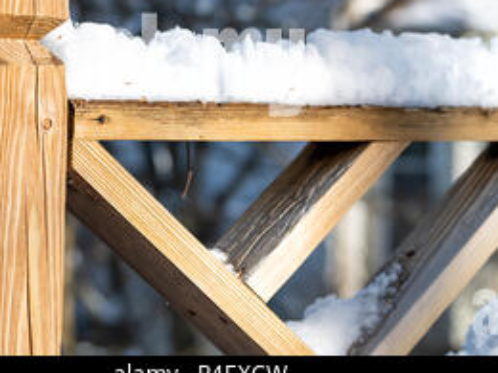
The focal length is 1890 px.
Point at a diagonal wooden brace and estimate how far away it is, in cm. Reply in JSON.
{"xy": [171, 257], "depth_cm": 131.9}
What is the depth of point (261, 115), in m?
1.334
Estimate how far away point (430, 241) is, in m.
1.484
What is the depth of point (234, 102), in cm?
132.8
